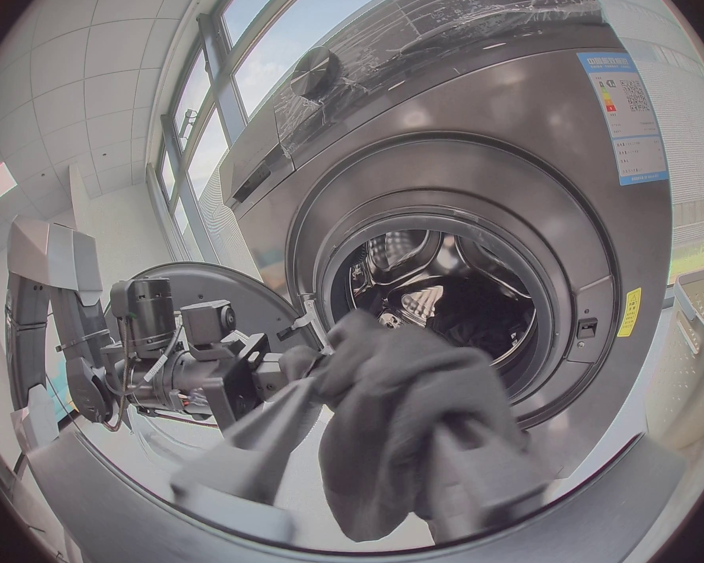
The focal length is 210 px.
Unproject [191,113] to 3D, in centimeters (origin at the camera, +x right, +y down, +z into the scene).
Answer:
(-151.9, -156.0, 124.7)

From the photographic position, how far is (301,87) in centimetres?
16.3

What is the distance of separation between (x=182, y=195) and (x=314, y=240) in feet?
9.392

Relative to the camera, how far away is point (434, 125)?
0.456 feet

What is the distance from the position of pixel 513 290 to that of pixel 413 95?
48.4 cm

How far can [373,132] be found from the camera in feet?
0.548

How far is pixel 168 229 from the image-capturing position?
2.665 metres

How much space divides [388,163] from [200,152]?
95.85 inches

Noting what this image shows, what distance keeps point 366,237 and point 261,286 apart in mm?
196

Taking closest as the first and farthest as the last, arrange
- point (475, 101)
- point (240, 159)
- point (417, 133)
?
point (475, 101)
point (417, 133)
point (240, 159)

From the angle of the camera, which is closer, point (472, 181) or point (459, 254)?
point (472, 181)

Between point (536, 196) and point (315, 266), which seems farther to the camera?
point (315, 266)

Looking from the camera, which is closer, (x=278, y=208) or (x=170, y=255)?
(x=278, y=208)

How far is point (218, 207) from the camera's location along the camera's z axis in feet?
5.711

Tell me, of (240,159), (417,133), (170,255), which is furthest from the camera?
(170,255)

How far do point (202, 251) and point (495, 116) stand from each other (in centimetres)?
290.8

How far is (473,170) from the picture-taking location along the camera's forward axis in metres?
0.145

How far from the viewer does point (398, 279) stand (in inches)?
22.97

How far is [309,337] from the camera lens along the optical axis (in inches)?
14.19

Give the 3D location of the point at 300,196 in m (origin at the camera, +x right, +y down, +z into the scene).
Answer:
(-0.067, -0.111, 0.253)

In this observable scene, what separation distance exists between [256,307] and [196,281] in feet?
0.338

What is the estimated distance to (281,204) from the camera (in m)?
0.278

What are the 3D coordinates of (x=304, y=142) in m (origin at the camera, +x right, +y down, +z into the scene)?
(-0.056, -0.161, 0.206)
